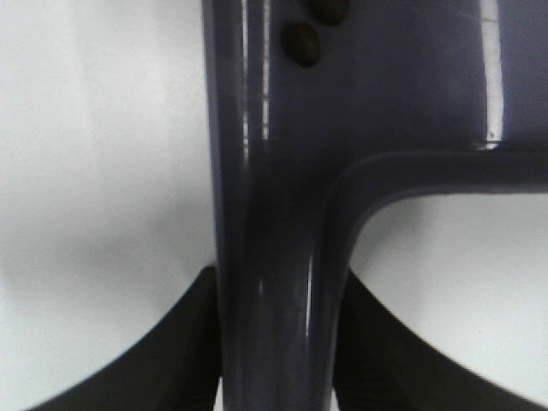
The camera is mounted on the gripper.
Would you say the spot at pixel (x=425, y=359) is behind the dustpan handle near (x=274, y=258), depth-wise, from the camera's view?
no
